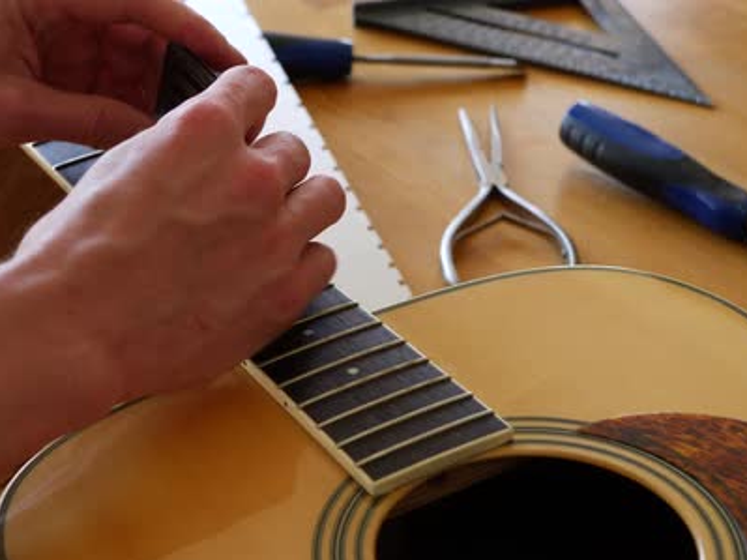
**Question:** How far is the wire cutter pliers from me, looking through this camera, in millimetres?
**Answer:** 997

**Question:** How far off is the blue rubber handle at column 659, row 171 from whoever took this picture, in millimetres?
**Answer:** 980

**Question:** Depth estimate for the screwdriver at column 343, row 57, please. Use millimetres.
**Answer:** 1108

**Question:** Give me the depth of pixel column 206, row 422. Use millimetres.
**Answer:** 809

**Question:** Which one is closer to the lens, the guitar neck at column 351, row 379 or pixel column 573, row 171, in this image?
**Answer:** guitar neck at column 351, row 379

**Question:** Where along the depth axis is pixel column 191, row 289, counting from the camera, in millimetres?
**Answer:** 777

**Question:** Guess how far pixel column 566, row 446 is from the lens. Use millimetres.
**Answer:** 804

